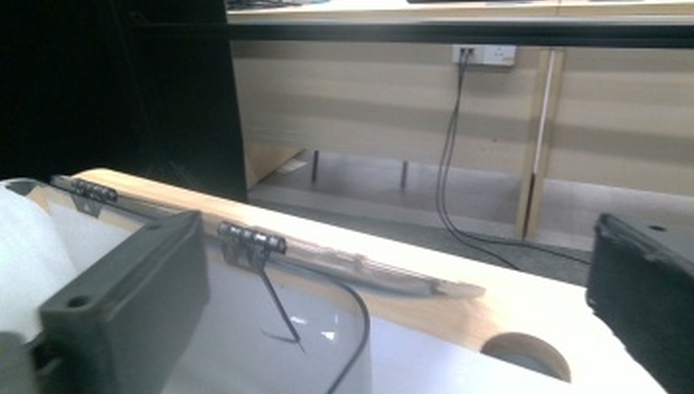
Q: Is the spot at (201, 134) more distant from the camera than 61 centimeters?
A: Yes.
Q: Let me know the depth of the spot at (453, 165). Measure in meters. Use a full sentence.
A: The spot at (453, 165) lies at roughly 1.383 meters from the camera.
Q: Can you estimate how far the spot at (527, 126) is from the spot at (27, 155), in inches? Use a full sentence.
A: The 3D distance between the spot at (27, 155) and the spot at (527, 126) comes to 54.6 inches.
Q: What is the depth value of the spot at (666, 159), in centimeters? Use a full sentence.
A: The spot at (666, 159) appears at a camera distance of 110.6 centimeters.
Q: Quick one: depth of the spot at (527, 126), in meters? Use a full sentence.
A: From where the picture was taken, the spot at (527, 126) is about 1.222 meters away.
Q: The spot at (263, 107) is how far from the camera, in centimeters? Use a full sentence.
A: From the lens, the spot at (263, 107) is about 164.0 centimeters away.
